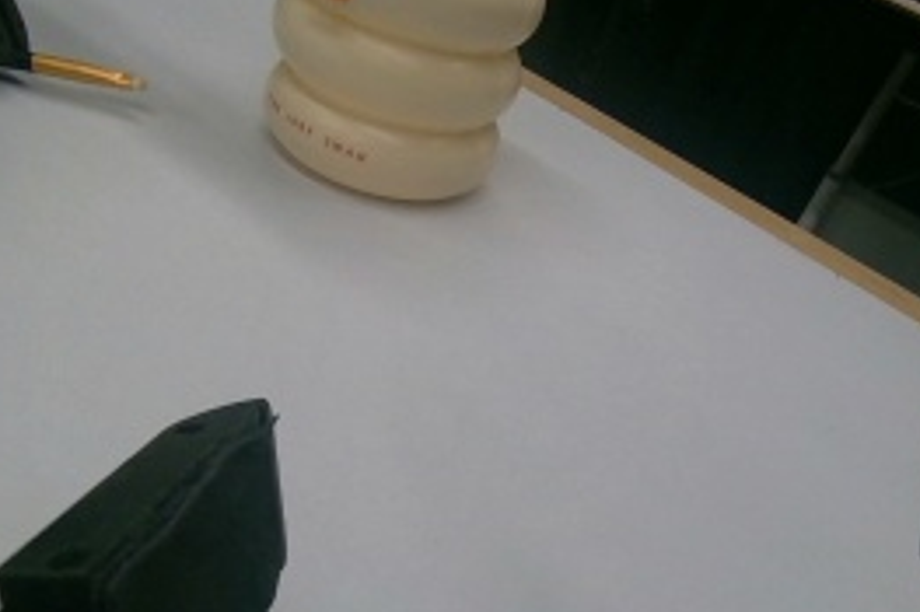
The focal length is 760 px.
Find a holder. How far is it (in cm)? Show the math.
Location: (393, 85)
Opposite edges: (271, 83), (519, 83)
Span in the image = 519 - 271 = 248 px
True span: about 10.1 cm
Depth = focal length * true span / span in the image = 760 * 10.1 / 248 = 31.0 cm
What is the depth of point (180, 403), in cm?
20.3
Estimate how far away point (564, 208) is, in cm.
37.9
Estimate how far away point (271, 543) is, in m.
0.085
